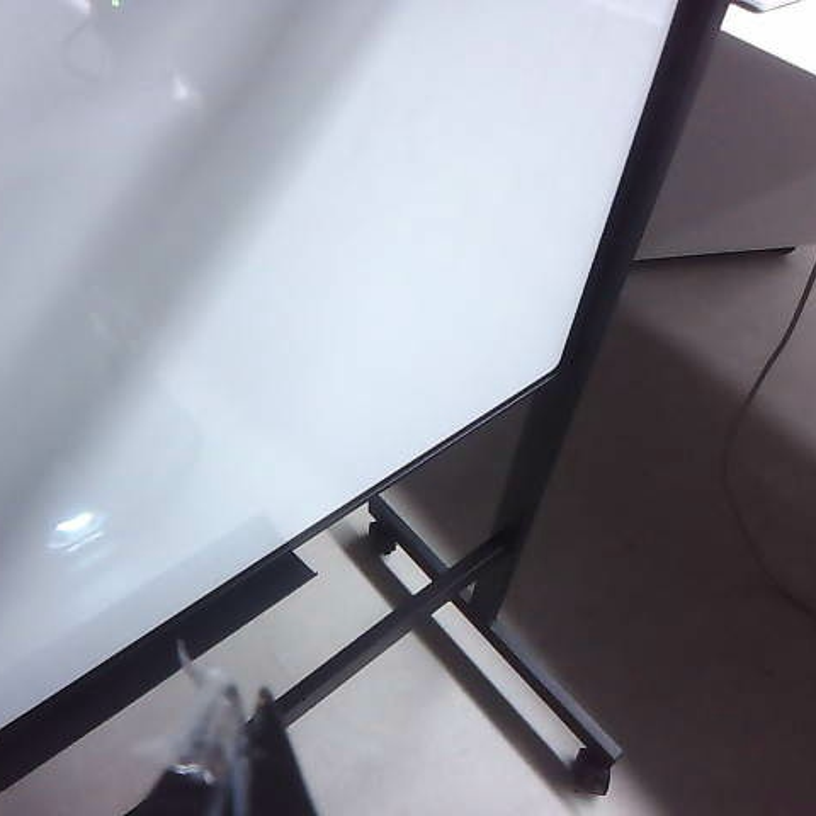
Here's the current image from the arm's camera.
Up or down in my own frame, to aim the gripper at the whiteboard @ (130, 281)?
down

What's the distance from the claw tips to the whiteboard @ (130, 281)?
about 11.1 inches

